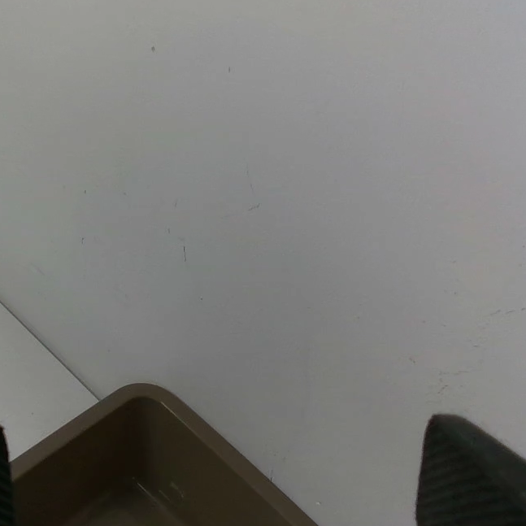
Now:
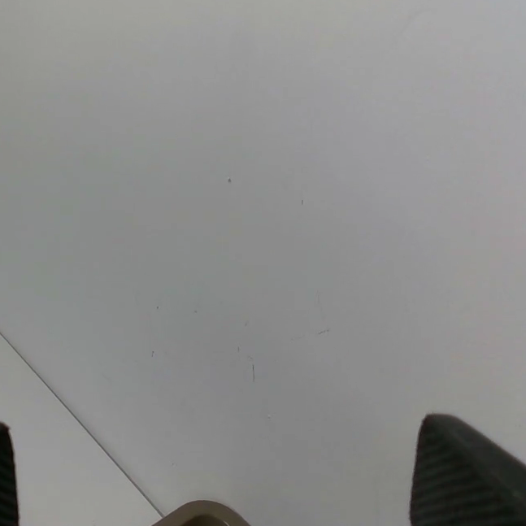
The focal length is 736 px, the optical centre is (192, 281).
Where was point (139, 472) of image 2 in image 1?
[76, 360]
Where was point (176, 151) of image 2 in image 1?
[95, 17]
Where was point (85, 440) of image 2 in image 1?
[20, 331]
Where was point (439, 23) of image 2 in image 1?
out of view
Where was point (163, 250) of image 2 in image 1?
[88, 129]
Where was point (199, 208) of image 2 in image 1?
[123, 81]
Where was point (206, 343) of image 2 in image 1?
[137, 226]
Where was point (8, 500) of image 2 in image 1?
on the gripper
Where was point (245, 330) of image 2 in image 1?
[175, 210]
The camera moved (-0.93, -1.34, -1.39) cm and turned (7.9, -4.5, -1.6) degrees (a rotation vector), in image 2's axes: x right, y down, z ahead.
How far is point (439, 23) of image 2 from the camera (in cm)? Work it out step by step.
In image 1: out of view, so can't triangulate
Depth by eye ≈ 35.9 cm
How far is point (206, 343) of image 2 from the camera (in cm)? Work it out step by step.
In image 1: (137, 226)
Lens distortion: small
Without the rotation = (137, 226) rotated by (-7.9, 4.5, 1.6) degrees = (195, 327)
Parallax in y = 327 − 343 = -16 px
Pixels from centre = 327 − 281 = 46 px
Depth = (focal length × move down − pixels from centre × move ahead) ÷ parallax = (736 × (-1.34) − 46 × (-1.39)) ÷ (-16) = (-986.24 − (-63.94)) ÷ (-16) = -922.3 ÷ (-16) = 57.6 cm
